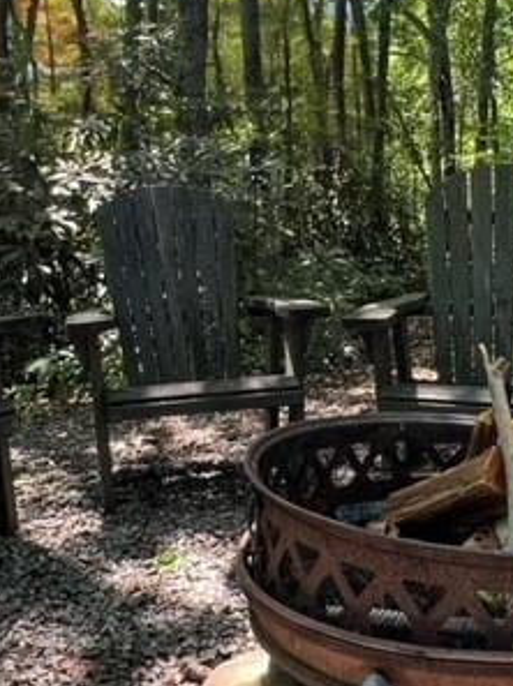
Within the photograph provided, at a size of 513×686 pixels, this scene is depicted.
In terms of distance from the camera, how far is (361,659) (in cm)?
120

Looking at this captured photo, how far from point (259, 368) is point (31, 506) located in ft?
5.82

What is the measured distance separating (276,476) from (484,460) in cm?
43

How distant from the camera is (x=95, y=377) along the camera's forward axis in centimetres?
254

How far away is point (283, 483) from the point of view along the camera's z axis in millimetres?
1682

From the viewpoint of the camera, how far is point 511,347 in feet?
8.78

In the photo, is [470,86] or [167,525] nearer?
[167,525]

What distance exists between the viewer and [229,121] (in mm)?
4925

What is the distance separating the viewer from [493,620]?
1.17 m

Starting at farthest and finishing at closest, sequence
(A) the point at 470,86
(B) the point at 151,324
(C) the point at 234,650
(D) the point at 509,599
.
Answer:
(A) the point at 470,86 → (B) the point at 151,324 → (C) the point at 234,650 → (D) the point at 509,599

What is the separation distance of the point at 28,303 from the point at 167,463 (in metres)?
1.67

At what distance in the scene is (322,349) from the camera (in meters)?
4.46

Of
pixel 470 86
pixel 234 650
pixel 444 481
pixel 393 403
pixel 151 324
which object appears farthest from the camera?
pixel 470 86

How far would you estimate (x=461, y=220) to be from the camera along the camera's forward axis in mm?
2720

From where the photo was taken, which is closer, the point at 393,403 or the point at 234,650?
the point at 234,650

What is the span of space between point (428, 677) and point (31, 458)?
239 centimetres

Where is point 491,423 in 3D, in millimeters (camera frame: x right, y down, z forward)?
(465, 155, 1633)

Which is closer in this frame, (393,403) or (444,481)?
(444,481)

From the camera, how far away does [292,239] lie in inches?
188

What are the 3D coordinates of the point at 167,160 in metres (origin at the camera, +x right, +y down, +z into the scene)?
(-0.50, -1.03, 4.33)

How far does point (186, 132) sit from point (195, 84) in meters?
0.35

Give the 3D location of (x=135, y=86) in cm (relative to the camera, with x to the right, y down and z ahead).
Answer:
(-74, -157, 465)

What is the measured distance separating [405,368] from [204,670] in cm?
134
